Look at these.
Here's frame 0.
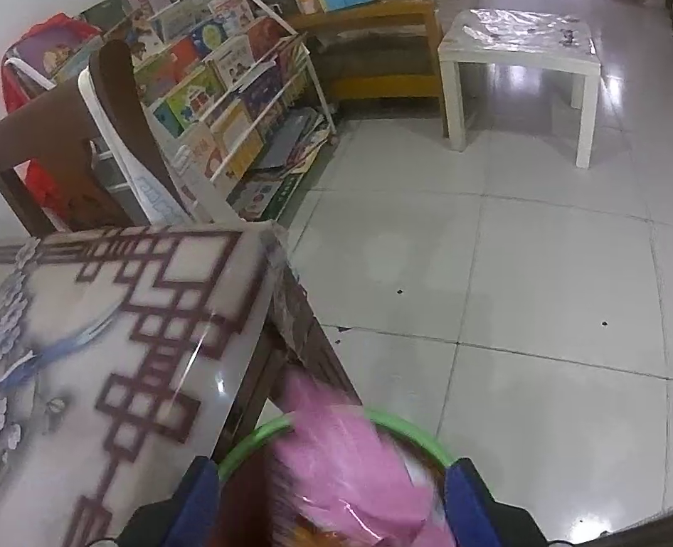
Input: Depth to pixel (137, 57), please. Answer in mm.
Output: About 1098 mm.
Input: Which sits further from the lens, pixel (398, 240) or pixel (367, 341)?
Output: Pixel (398, 240).
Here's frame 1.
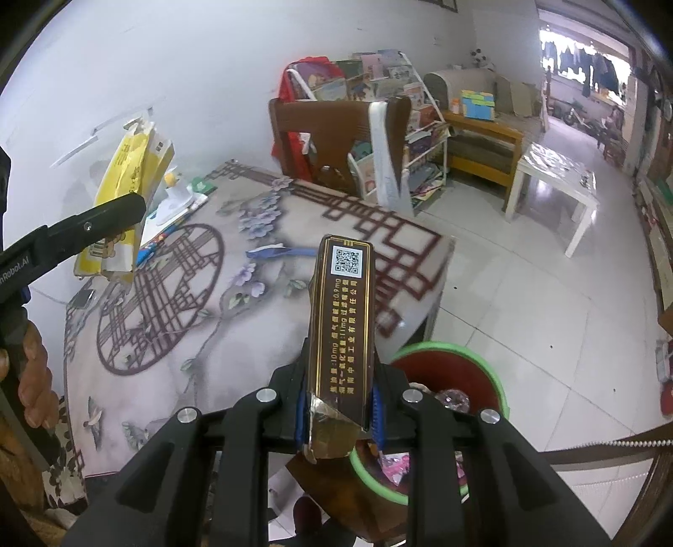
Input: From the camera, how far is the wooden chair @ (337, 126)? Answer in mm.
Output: About 488 mm.
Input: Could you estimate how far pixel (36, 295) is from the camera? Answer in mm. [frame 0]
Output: About 483 mm.
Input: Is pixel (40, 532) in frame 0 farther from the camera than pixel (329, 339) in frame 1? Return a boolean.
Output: True
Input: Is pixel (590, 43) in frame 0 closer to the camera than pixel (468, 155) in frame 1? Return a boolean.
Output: True
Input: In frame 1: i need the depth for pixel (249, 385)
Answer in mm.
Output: About 313 mm.
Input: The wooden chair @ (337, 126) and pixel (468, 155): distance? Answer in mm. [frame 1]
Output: About 1466 mm.
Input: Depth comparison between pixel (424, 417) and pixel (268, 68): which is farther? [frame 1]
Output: Pixel (268, 68).
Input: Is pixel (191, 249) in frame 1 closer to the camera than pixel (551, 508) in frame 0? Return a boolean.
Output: True
